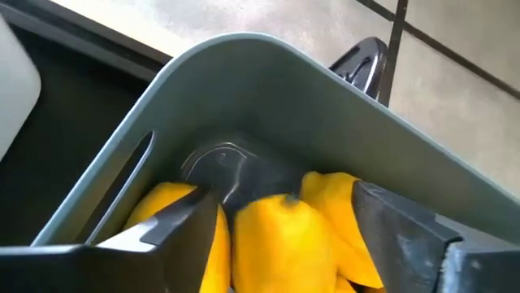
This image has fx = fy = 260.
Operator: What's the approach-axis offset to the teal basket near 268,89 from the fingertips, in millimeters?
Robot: 23
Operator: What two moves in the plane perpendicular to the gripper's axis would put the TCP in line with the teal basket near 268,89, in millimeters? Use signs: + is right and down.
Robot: [-9, -38]
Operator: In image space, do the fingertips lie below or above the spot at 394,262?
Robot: Above
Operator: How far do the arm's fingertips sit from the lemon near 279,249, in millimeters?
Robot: 24
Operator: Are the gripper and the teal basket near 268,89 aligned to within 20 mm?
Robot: No
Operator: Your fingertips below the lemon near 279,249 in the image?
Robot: No
